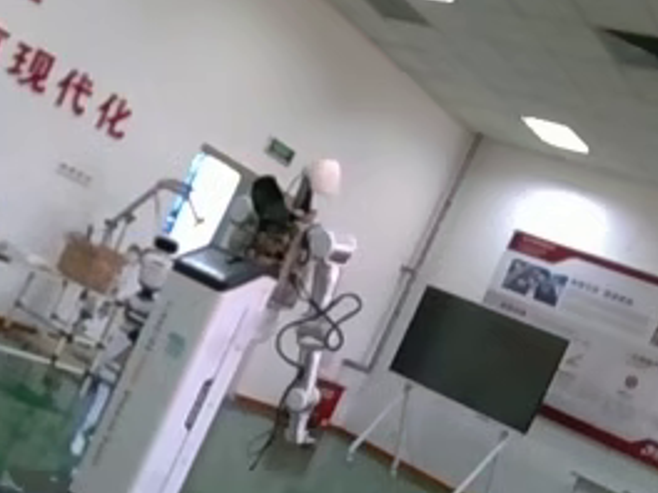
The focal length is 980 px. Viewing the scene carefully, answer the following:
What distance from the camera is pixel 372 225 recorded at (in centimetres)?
953.1

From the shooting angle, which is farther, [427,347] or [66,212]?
[427,347]

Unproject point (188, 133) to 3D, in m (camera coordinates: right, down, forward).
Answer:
(-1.130, -0.894, 8.014)

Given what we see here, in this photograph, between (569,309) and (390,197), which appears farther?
(390,197)

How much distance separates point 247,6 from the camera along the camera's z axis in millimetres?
8205

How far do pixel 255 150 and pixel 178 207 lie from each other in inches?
38.96

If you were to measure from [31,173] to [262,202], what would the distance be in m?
4.208

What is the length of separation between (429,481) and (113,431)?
5.584 m

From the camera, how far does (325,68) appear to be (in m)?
8.869

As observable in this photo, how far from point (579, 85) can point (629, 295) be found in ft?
6.382

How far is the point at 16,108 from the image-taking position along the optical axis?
22.961ft

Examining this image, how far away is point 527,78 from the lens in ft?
26.862

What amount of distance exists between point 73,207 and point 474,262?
150.04 inches

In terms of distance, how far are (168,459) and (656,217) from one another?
21.911 feet

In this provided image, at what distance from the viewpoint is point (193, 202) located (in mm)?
7933

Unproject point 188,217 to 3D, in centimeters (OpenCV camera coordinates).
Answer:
(-112.6, -21.5, 792.0)

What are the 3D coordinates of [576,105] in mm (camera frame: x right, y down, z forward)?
(2044, -1143, 8213)

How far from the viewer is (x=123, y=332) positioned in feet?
21.460

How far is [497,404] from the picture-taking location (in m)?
7.785

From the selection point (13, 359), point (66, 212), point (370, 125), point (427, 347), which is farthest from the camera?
point (370, 125)

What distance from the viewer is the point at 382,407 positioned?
877.3 cm

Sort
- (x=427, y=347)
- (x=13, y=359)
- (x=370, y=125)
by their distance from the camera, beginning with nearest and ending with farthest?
(x=13, y=359) → (x=427, y=347) → (x=370, y=125)
